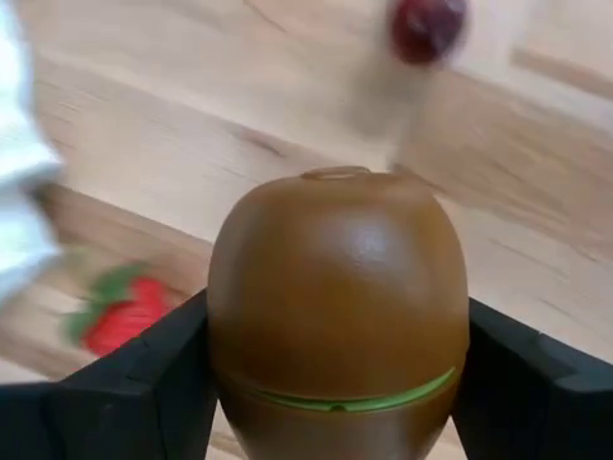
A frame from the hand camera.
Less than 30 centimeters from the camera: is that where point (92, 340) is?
Yes
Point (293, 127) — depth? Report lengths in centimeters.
13.9 centimeters
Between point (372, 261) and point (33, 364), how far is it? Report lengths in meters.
0.182 meters
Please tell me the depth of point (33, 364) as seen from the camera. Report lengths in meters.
0.177 meters
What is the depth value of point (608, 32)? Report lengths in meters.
0.121 meters
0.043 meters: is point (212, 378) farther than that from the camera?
Yes
